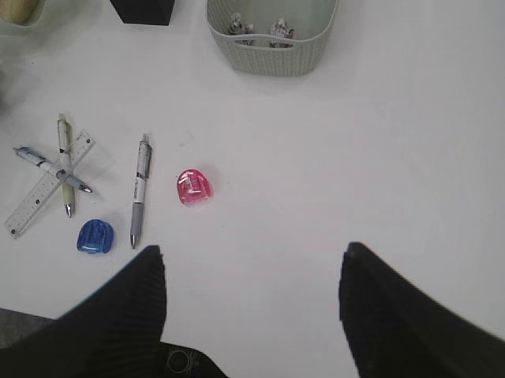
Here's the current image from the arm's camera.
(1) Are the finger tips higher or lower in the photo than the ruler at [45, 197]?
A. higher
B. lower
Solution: B
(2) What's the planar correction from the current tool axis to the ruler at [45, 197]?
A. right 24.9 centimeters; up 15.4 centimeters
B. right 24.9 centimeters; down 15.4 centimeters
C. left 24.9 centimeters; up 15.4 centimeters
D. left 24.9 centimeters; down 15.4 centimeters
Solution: D
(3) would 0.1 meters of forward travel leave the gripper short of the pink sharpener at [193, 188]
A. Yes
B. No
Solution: A
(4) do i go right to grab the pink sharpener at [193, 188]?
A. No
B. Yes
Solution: A
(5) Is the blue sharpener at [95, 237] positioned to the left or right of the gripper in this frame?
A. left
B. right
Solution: A
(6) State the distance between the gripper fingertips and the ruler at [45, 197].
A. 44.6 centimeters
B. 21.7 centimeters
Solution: A
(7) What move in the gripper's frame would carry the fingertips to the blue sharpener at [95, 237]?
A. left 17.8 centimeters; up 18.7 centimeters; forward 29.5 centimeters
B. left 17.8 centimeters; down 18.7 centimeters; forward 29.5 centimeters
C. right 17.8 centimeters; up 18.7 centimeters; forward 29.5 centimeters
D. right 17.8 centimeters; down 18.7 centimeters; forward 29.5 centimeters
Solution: B
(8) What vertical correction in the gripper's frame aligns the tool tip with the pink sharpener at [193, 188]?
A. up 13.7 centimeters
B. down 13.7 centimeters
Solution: B
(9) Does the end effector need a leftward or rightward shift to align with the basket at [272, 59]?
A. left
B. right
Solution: B
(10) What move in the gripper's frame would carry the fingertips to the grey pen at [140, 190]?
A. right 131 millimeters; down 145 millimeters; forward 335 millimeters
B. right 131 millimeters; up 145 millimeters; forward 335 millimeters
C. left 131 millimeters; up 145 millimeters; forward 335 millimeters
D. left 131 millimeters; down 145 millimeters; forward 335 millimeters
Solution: D
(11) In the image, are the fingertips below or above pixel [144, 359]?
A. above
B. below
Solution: A
